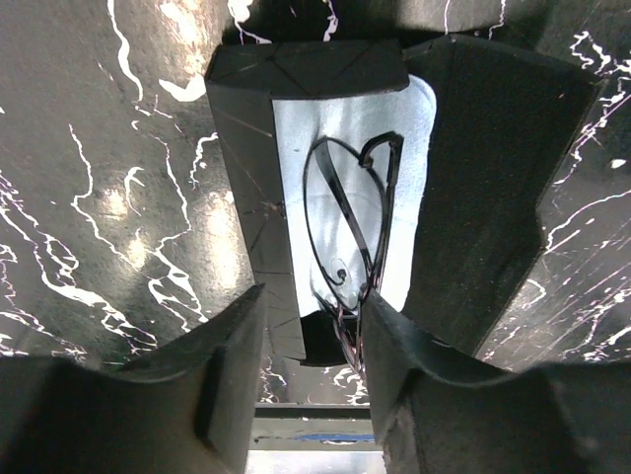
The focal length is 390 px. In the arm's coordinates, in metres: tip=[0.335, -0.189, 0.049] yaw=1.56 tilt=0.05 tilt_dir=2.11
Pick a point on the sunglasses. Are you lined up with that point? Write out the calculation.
Sunglasses: at (340, 217)
Spot straight below the gripper: (310, 236)
Offset right in the image ≈ 0.013 m
Offset up in the image ≈ 0.011 m
Image right, in the arm's axes = (cos(yaw), sin(yaw)) = (cos(1.56), sin(1.56)) = (0.011, 1.000)
Image up, in the arm's axes = (-sin(yaw), cos(yaw)) = (-1.000, 0.011)
Move = offset right × image right + offset up × image up = 0.013 × (0.011, 1.000) + 0.011 × (-1.000, 0.011) = (-0.011, 0.013) m
Goal = tip + move = (0.335, -0.189) + (-0.011, 0.013) = (0.324, -0.176) m
Distance to move = √((-0.011)² + 0.013²) = 0.017 m
Lined up (within 0.02 m)? 0.017 < 0.02, so yes
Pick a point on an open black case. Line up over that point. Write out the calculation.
Open black case: at (483, 188)
Spot straight below the gripper: (310, 236)
Offset right in the image ≈ 0.061 m
Offset up in the image ≈ 0.037 m
Image right, in the arm's axes = (cos(yaw), sin(yaw)) = (cos(1.56), sin(1.56)) = (0.011, 1.000)
Image up, in the arm's axes = (-sin(yaw), cos(yaw)) = (-1.000, 0.011)
Move = offset right × image right + offset up × image up = 0.061 × (0.011, 1.000) + 0.037 × (-1.000, 0.011) = (-0.036, 0.061) m
Goal = tip + move = (0.335, -0.189) + (-0.036, 0.061) = (0.299, -0.128) m
Distance to move = √((-0.036)² + 0.061²) = 0.071 m
Lined up before the move (within 0.02 m)? 0.071 ≥ 0.02, so no
